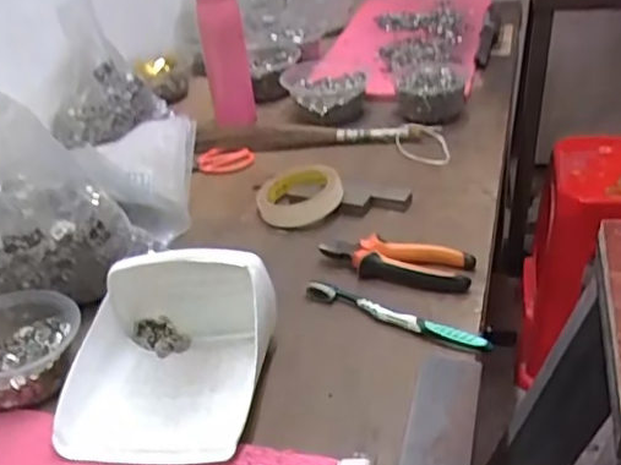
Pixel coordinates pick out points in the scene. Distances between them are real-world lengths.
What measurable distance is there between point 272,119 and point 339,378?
52.8cm

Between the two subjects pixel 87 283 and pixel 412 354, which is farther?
pixel 87 283

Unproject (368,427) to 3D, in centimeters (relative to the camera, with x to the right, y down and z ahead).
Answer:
(4.4, 14.8, 52.2)

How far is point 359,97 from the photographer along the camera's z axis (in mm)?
1030

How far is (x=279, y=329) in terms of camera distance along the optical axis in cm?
63.3

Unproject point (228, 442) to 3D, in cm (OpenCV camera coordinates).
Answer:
(-6.0, 15.2, 50.2)

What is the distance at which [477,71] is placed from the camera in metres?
1.143

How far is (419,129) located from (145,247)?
0.424m

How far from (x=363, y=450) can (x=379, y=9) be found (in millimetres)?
1101

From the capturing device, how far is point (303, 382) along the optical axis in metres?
0.572

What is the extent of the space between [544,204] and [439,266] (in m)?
0.778

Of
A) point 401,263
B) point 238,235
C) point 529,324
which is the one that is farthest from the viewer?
point 529,324

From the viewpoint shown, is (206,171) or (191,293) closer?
(191,293)

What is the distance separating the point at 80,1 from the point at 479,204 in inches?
23.74

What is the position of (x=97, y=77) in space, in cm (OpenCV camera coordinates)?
(-29.5, -21.5, 96.3)

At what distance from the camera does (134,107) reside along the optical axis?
1.004 metres

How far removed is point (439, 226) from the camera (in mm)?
790

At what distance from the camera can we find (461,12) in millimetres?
1534

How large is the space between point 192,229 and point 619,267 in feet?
1.543

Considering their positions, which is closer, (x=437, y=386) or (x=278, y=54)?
(x=437, y=386)

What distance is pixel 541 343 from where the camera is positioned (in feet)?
4.880

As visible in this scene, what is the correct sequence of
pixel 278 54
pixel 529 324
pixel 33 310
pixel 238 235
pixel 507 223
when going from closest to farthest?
1. pixel 33 310
2. pixel 238 235
3. pixel 278 54
4. pixel 529 324
5. pixel 507 223

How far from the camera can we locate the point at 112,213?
2.241ft
